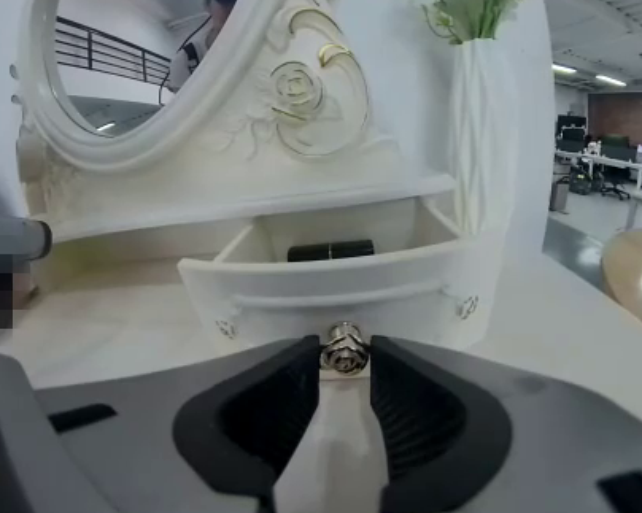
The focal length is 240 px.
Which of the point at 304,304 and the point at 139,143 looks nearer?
the point at 304,304

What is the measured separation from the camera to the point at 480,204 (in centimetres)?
18.9

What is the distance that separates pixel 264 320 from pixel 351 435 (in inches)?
2.97

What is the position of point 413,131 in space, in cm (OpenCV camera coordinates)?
(12.4, -16.8, 27.9)

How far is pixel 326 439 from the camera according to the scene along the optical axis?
0.367ft

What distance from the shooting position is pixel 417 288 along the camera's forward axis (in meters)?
0.11

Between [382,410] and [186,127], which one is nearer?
[382,410]

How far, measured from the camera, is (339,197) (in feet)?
0.53

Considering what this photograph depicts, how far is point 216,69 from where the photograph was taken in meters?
0.22

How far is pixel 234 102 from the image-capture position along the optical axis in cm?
24.3

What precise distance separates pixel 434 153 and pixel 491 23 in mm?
185

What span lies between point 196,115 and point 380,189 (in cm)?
24.1

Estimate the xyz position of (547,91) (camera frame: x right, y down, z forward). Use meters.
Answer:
(0.374, -0.265, 0.234)

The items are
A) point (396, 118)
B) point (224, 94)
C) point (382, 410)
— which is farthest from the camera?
point (396, 118)

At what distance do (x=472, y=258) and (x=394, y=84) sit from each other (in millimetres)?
270

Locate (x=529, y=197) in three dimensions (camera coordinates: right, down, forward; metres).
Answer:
(0.360, -0.092, 0.316)

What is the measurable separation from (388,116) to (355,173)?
3.72 inches

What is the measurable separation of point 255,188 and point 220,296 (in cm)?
19.7

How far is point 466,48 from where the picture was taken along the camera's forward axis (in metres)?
0.14

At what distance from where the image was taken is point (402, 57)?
236 millimetres

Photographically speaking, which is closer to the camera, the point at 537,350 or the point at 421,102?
the point at 537,350

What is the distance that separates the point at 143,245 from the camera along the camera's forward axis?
12.75 inches

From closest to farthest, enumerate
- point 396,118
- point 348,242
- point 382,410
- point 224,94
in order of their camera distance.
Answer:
point 382,410, point 348,242, point 224,94, point 396,118
